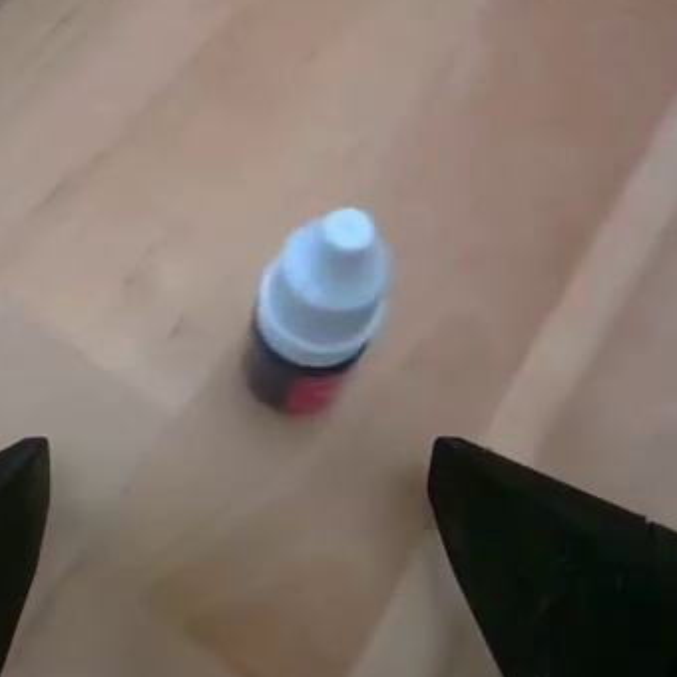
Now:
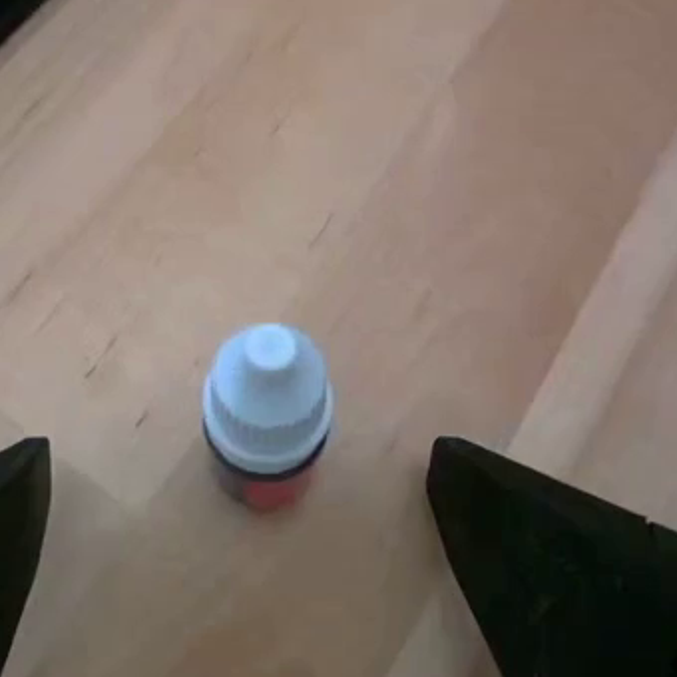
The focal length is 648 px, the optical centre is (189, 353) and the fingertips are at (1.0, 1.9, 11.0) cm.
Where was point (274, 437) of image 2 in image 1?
[329, 325]
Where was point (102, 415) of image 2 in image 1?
[138, 322]
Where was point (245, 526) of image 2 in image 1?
[274, 435]
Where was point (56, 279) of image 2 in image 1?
[88, 193]
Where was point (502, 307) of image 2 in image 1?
[518, 239]
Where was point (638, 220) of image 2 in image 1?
[647, 164]
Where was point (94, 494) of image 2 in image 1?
[129, 398]
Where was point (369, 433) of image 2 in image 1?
[395, 347]
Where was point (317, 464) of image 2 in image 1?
[355, 369]
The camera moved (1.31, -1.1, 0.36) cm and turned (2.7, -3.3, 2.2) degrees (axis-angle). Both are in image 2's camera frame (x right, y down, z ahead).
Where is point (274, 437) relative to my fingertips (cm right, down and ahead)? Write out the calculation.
Match in image 1: (329, 325)
Lens distortion: small
Without the rotation = (329, 325) rotated by (-2.7, 3.3, -2.2) degrees = (368, 349)
Shift in x = 368 - 274 = 94 px
Pixels from centre = 368 - 189 = 179 px
Depth = (focal length * move right - pixels from centre * move ahead) / shift = (648 * 1.31 - 179 * 0.36) / 94 = (848.88 - 64.44) / 94 = 784.44 / 94 = 8.3 cm
Right of the camera = (x - centre x) * depth / focal length = (274 - 189) * 8.3 / 648 = 1.1 cm
Down from the camera = (y - centre y) * depth / focal length = (437 - 353) * 8.3 / 648 = 1.1 cm
Offset = (right, down, depth) - fingertips = (1.1, 1.1, 8.3) - (1.0, 1.9, 11.0) = (0.1, -0.8, -2.7) cm
Would closing now pinch that exact spot? maybe
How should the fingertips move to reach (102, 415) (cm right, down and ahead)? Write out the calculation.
Match in image 1: (138, 322)
Lens distortion: small
Without the rotation = (138, 322) rotated by (-2.7, 3.3, -2.2) degrees = (175, 354)
Shift in x = 175 - 102 = 73 px
Pixels from centre = 175 - 189 = -14 px
Depth = (focal length * move right - pixels from centre * move ahead) / shift = (648 * 1.31 - (-14) * 0.36) / 73 = (848.88 - (-5.04)) / 73 = 853.92 / 73 = 11.7 cm
Right of the camera = (x - centre x) * depth / focal length = (102 - 189) * 11.7 / 648 = -1.6 cm
Down from the camera = (y - centre y) * depth / focal length = (415 - 353) * 11.7 / 648 = 1.1 cm
Offset = (right, down, depth) - fingertips = (-1.6, 1.1, 11.7) - (1.0, 1.9, 11.0) = (-2.6, -0.8, 0.7) cm
Would closing now pinch that exact spot? maybe
